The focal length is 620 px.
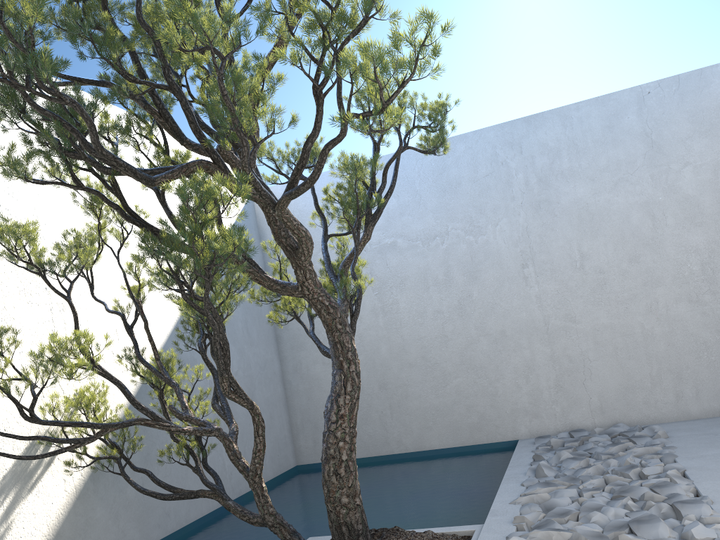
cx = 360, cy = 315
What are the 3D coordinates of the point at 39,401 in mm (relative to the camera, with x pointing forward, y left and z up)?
(3349, 1728, -467)

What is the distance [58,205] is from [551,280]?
150 inches

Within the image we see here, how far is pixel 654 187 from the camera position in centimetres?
507

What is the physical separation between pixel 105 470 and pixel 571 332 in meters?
3.74

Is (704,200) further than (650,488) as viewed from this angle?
Yes

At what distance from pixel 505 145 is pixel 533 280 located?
3.98ft

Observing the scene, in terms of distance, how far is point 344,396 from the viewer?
2.77 metres

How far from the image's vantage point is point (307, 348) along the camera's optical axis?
19.8 ft

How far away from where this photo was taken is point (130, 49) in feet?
7.51

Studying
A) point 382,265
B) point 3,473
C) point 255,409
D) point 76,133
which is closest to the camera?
point 76,133

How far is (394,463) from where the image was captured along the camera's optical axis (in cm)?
559

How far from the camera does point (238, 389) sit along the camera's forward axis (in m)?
2.70

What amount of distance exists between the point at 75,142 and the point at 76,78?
0.94 feet

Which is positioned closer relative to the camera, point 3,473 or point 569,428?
point 3,473

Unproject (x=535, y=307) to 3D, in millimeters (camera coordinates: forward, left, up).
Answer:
(5368, -1514, 65)

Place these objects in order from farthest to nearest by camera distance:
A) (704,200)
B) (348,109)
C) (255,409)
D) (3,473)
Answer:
(704,200) → (3,473) → (255,409) → (348,109)

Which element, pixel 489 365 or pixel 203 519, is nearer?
pixel 203 519

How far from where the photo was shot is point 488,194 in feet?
18.0

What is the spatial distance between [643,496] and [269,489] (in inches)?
125

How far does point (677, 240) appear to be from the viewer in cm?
502

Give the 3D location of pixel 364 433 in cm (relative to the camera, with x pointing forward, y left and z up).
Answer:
(586, -4, -112)

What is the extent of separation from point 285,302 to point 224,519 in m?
1.78

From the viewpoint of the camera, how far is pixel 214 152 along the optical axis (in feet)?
8.11
